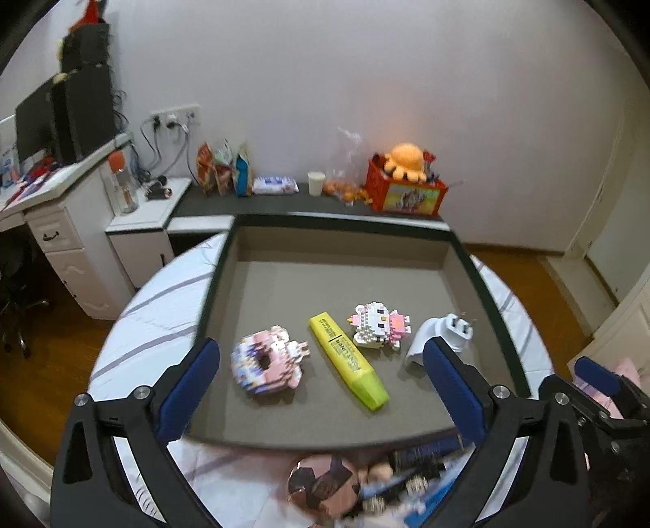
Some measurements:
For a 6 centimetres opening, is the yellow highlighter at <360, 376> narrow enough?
yes
